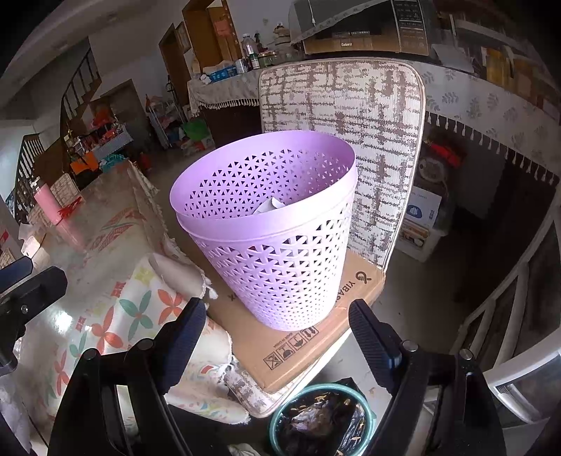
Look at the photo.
the lined bin seen at <319, 417> observed depth - 19.9 inches
deeper of the point at <258, 176> and the point at <134, 318> - The point at <258, 176>
the point at <387, 255> distance from the printed cardboard box seen at <298, 337> - 10.7 inches
distance camera to the printed cardboard box seen at <298, 337> - 13.2 inches
the point at <357, 326> z-depth - 3.9 inches
camera range to the point at <387, 255> - 17.4 inches
range to the point at <244, 254> - 7.1 inches
the point at <296, 89> camera depth - 15.5 inches
